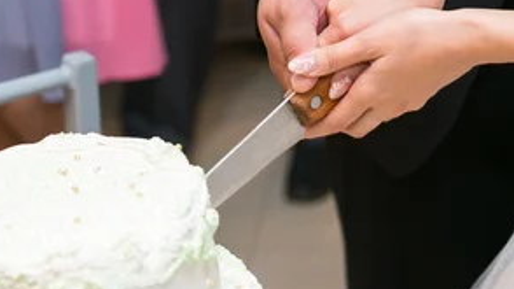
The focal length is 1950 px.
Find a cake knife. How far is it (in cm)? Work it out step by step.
Position in the image: (270, 140)
Opposite edges: (210, 193), (331, 84)
Size in pixels = sqrt((331 - 210)**2 + (193 - 84)**2) = 163 px
True size ~ 11.0 cm
Depth = focal length * true size / size in pixels = 1950 * 11.0 / 163 = 131.6 cm
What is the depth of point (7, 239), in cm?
110.2
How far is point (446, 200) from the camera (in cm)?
164.5
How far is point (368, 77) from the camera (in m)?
1.33
